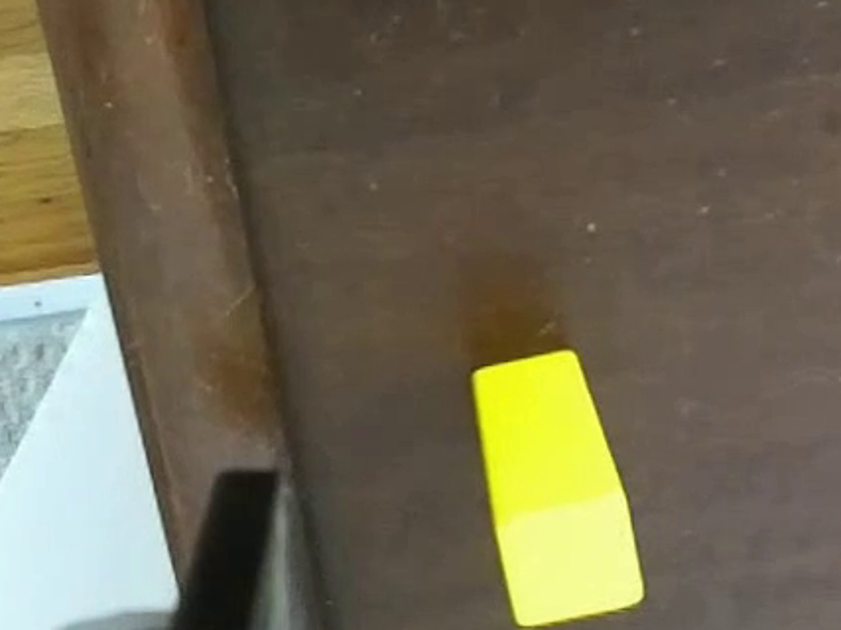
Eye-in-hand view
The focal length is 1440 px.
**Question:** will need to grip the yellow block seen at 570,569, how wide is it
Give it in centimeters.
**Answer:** The width across the yellow block seen at 570,569 works out to 2.7 centimeters.

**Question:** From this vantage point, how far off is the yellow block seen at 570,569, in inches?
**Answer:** The estimated depth of the yellow block seen at 570,569 from the camera is 12.0 inches.

